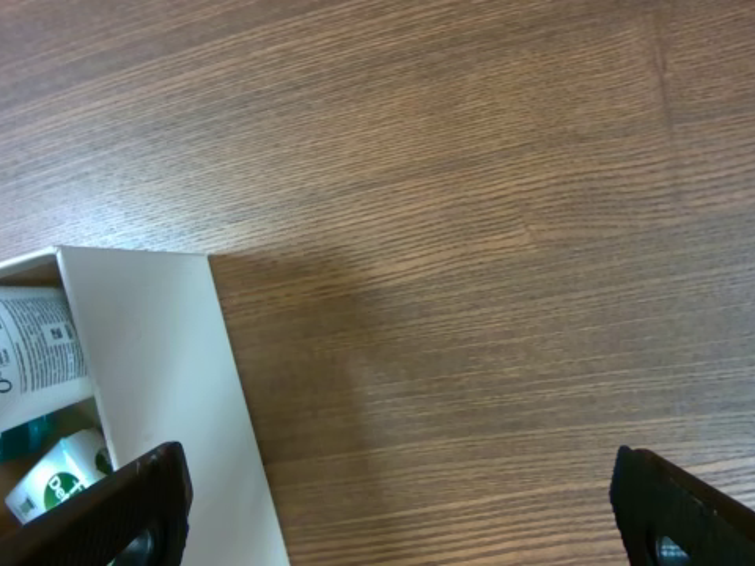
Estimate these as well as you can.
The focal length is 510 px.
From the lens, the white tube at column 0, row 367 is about seven inches away.
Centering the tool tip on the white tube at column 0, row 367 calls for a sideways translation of six inches left.
